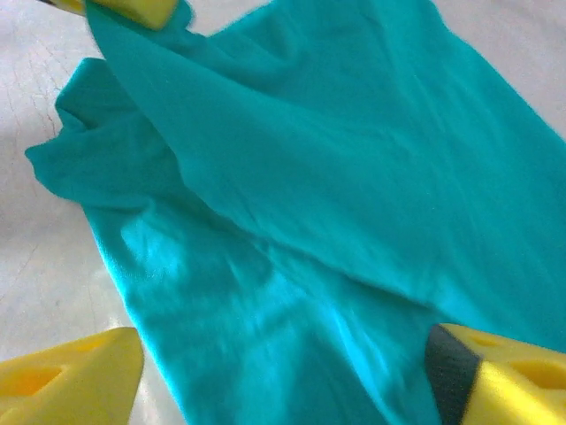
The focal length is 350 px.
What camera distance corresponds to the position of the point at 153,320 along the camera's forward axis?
153mm

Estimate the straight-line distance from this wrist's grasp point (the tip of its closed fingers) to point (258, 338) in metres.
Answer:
0.058

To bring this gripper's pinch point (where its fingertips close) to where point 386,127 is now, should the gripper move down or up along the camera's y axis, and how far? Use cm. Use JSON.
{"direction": "up", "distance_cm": 7.6}

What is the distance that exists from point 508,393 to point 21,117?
0.251 metres

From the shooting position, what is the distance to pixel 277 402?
0.138m

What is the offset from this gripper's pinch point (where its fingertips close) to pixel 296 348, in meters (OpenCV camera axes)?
(0.006, 0.021, 0.051)

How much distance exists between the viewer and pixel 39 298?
164 mm

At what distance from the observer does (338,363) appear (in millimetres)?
142

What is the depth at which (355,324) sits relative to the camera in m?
0.143

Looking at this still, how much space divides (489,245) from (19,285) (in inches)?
8.67

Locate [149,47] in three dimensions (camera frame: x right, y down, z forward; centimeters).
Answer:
(-4.6, -5.9, 12.2)

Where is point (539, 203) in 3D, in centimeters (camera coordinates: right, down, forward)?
(12.3, -0.5, 16.2)

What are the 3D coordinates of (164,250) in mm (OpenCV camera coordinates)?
(-54, 17, 164)

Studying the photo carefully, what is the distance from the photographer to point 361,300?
146 millimetres

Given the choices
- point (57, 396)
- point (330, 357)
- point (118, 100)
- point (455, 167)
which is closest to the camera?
point (57, 396)

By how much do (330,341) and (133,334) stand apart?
0.272ft

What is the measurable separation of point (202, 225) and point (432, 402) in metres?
0.122

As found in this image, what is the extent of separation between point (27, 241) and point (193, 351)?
10.4cm

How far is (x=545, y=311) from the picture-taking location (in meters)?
0.145

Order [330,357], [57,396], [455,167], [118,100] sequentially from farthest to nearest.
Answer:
1. [118,100]
2. [455,167]
3. [330,357]
4. [57,396]

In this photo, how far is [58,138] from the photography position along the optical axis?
0.579 feet

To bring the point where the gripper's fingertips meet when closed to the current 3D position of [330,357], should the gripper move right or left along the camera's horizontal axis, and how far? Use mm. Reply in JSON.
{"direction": "right", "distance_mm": 20}

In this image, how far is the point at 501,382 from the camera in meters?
0.063

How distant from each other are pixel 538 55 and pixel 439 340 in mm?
194

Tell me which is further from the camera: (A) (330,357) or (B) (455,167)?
(B) (455,167)

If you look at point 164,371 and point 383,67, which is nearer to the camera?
point 164,371
